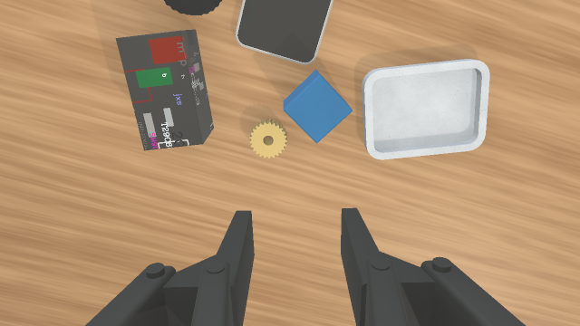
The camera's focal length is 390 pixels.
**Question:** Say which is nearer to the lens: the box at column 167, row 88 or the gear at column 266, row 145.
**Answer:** The closer one is the box.

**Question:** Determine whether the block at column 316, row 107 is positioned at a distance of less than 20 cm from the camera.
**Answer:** Nope.

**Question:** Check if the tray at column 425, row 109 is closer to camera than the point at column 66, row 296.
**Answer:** Yep.

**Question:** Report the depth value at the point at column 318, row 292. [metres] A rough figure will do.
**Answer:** About 0.41 m from the camera.

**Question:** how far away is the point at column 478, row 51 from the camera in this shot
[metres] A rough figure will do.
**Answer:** 0.33 m, roughly.

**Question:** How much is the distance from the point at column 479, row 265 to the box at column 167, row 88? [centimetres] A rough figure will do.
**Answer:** Around 35 cm.

